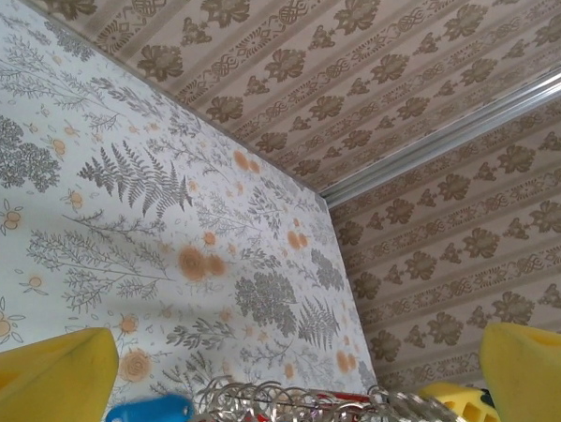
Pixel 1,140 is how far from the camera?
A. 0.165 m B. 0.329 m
B
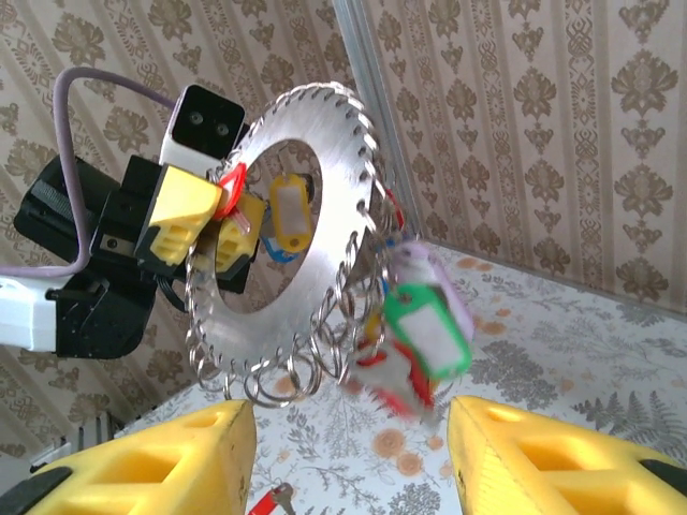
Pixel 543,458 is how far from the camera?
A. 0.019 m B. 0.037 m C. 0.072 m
C
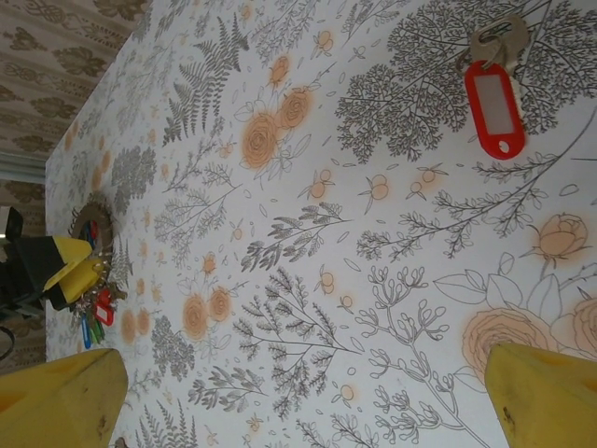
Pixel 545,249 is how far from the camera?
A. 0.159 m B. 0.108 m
A
